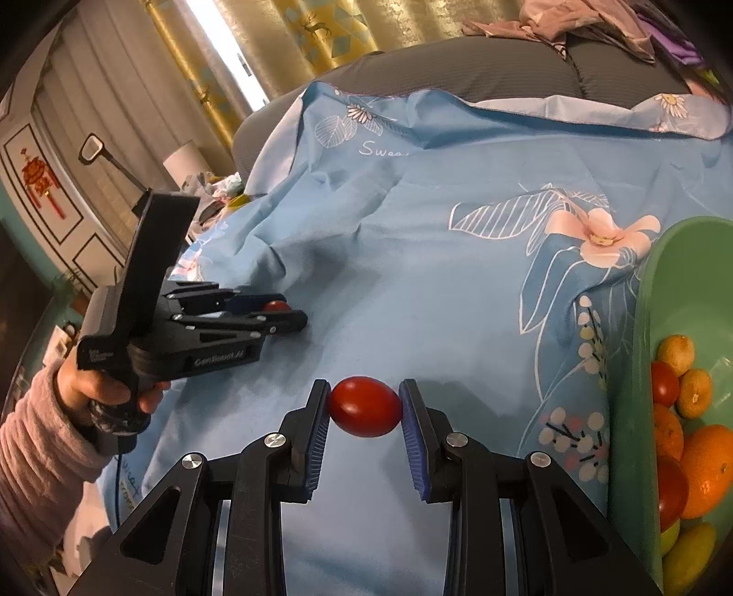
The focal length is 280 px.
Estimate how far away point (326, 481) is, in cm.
14.3
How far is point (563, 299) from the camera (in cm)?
13.1
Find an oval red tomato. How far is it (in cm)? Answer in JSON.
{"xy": [365, 406], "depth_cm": 10.3}
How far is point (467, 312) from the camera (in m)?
0.180
